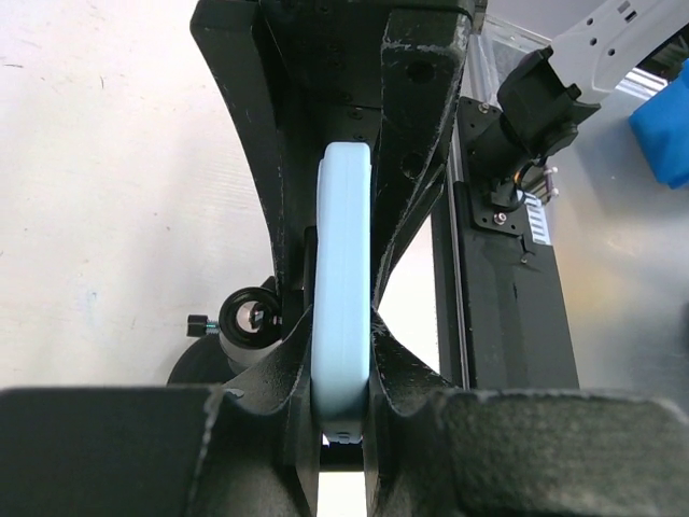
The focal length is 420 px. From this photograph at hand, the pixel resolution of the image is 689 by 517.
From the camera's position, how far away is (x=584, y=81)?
37.6 cm

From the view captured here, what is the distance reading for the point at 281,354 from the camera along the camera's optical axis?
9.8 centimetres

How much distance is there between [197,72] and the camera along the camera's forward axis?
42.7 centimetres

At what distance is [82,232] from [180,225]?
0.073 metres

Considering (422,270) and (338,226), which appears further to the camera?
(422,270)

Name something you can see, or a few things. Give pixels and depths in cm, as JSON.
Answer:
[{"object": "blue case", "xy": [342, 270], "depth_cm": 10.1}]

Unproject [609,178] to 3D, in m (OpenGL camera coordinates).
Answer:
(0.389, 0.129, -0.620)

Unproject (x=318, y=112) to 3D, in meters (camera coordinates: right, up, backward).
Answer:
(-0.012, 0.061, -0.169)

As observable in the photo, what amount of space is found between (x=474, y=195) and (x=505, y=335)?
16.4 cm

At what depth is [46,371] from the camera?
0.946ft

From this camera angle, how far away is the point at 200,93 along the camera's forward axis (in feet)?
1.377

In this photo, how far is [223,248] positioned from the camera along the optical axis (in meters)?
0.367

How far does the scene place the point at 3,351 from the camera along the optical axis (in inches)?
11.17

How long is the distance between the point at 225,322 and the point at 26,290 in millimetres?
223

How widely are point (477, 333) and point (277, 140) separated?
340mm

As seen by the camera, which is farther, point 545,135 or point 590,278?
point 590,278

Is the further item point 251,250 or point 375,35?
point 251,250

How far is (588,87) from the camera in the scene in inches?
14.79
